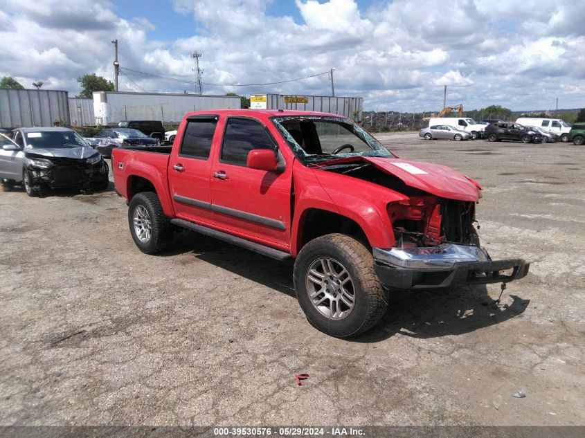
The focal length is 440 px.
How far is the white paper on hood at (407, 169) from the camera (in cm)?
385.5
